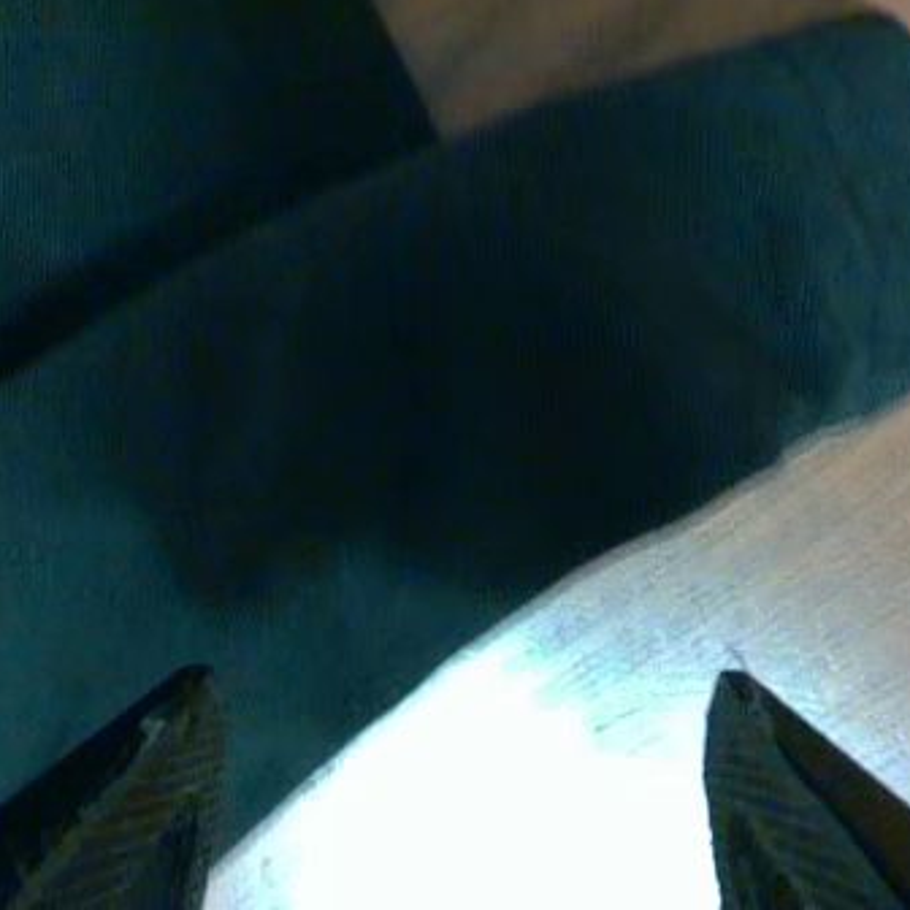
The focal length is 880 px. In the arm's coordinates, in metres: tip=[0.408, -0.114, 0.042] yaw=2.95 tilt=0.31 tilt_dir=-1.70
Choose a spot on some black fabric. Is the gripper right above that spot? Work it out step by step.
Black fabric: at (423, 391)
Going straight down, the gripper lands at: (472, 601)
Gap right in the picture ≈ -0.007 m
Gap up in the picture ≈ 0.033 m
Picture right, in the arm's axes = (cos(yaw), sin(yaw)) = (cos(2.95), sin(2.95)) = (-0.982, 0.190)
Picture up, in the arm's axes = (-sin(yaw), cos(yaw)) = (-0.190, -0.982)
Move = gap right · picture right + gap up · picture up = -0.007 · (-0.982, 0.190) + 0.033 · (-0.190, -0.982) = (0.001, -0.034) m
Target = tip + move = (0.408, -0.114) + (0.001, -0.034) = (0.409, -0.148) m
Length of the move = √(0.001² + (-0.034)²) = 0.034 m
Lined up (within 0.02 m)? 0.034 ≥ 0.02, so no
